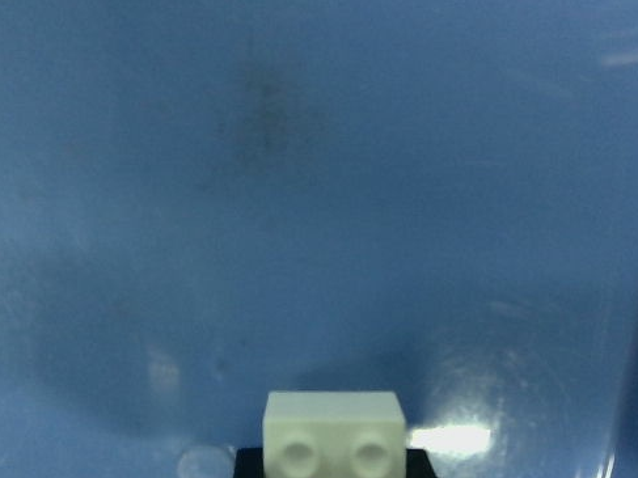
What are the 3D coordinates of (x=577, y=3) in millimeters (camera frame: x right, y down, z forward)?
(65, -59, 158)

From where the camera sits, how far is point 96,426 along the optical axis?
0.517 ft

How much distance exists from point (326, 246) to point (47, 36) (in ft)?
0.286

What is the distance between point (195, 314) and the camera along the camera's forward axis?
0.515 ft

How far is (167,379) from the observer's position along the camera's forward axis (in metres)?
0.158

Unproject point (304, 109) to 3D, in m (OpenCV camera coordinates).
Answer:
(-0.004, -0.033, 0.155)

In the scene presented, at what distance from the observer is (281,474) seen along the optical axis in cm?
13.7

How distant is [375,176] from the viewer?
6.19 inches

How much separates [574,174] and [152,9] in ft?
0.378

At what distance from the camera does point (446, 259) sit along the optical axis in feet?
0.526

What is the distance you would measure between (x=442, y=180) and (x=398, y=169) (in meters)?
0.012

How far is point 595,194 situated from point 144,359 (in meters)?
0.126

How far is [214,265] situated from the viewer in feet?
0.512

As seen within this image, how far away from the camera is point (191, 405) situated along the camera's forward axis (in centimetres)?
15.9

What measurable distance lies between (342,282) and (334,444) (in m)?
0.042

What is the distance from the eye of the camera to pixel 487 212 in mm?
160

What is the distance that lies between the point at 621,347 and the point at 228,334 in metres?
0.106

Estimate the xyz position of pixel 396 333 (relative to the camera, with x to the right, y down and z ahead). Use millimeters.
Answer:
(20, 25, 161)
